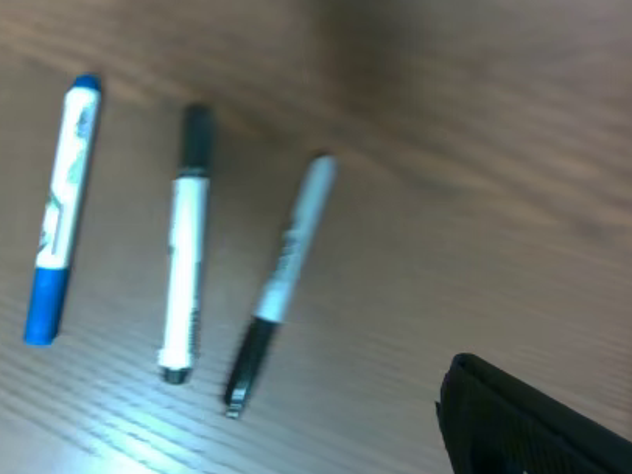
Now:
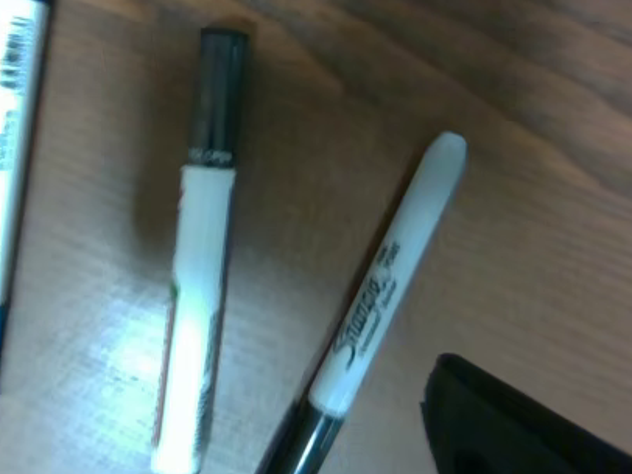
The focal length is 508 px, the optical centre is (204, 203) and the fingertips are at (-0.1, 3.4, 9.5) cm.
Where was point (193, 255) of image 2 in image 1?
[184, 227]
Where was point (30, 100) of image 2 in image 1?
[89, 147]
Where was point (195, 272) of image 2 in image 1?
[185, 237]
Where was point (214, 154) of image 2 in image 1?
[194, 170]
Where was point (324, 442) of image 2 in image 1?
[267, 339]
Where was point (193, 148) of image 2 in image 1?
[182, 168]
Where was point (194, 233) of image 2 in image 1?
[184, 214]
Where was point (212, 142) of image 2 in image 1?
[193, 163]
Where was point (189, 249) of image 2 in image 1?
[181, 224]
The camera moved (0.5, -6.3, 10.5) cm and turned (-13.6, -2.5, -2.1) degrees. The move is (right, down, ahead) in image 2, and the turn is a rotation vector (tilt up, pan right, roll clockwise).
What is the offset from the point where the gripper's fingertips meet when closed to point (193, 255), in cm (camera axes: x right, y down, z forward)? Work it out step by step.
Same point in image 1: (184, 227)
Lens distortion: small
Corrected for the turn = (184, 227) rotated by (13.6, 2.5, 2.1) degrees = (207, 105)
Shift in y = 105 - 255 = -150 px
Pixels from centre = 105 - 203 = -98 px
Depth = (focal length · move down - pixels from centre · move ahead) / shift = (508 · (-6.3) - (-98) · 10.5) / (-150) = (-3200.4 - (-1029)) / (-150) = -2171.4 / (-150) = 14.5 cm
Right of the camera = (x - centre x) · depth / focal length = (193 - 204) · 14.5 / 508 = -0.3 cm
Down from the camera = (y - centre y) · depth / focal length = (255 - 203) · 14.5 / 508 = 1.5 cm
From the fingertips = (right, down, depth) - fingertips = (-0.3, 1.5, 14.5) - (-0.1, 3.4, 9.5) = (-0.2, -1.9, 5.0) cm
Is that point where the fingertips would close? no
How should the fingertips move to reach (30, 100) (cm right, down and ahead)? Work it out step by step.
Same point in image 1: (89, 147)
Lens distortion: small
Corrected for the turn = (89, 147) rotated by (13.6, 2.5, 2.1) degrees = (111, 16)
Shift in y = 16 - 100 = -84 px
Pixels from centre = 16 - 203 = -187 px
Depth = (focal length · move down - pixels from centre · move ahead) / shift = (508 · (-6.3) - (-187) · 10.5) / (-84) = (-3200.4 - (-1963.5)) / (-84) = -1236.9 / (-84) = 14.7 cm
Right of the camera = (x - centre x) · depth / focal length = (30 - 204) · 14.7 / 508 = -5.0 cm
Down from the camera = (y - centre y) · depth / focal length = (100 - 203) · 14.7 / 508 = -3.0 cm
From the fingertips = (right, down, depth) - fingertips = (-5.0, -3.0, 14.7) - (-0.1, 3.4, 9.5) = (-4.9, -6.4, 5.2) cm
Is that point where the fingertips would close? no
